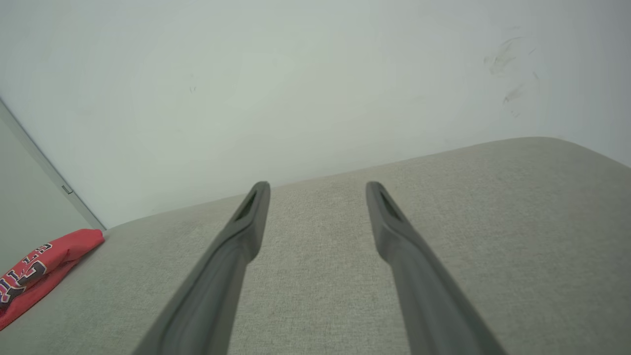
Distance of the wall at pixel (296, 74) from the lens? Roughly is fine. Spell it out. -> Five hundred eighty-eight millimetres
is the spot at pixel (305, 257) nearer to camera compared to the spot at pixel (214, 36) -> Yes
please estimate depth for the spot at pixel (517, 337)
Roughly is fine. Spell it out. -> One hundred seventy-two millimetres
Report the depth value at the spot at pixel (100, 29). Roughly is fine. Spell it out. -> Five hundred ninety-two millimetres
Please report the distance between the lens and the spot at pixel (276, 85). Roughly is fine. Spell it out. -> Six hundred six millimetres
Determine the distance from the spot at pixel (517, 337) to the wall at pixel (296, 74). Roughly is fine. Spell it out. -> Five hundred ninety-three millimetres
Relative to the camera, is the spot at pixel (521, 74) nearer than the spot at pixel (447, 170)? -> No
